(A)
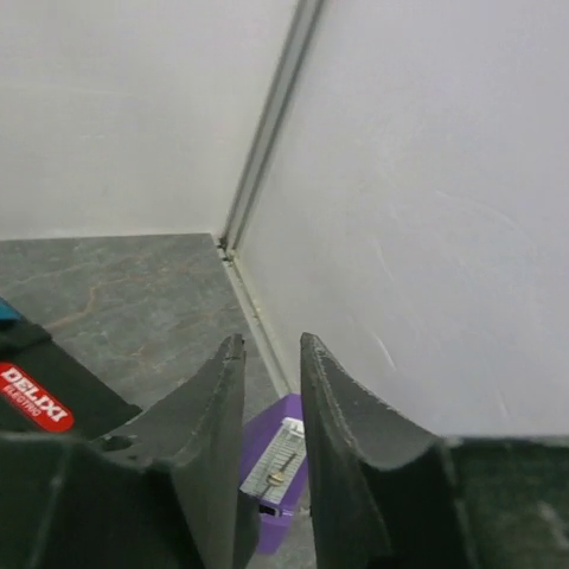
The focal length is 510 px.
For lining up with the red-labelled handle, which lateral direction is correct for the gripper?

Left

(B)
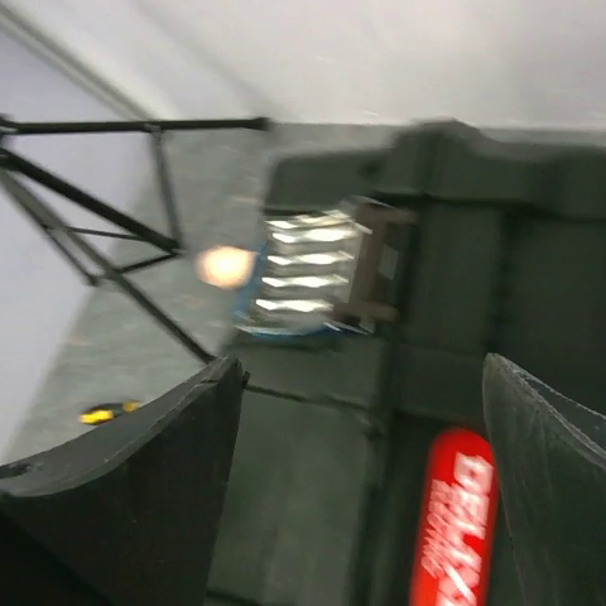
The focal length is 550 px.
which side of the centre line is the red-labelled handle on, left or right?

Right

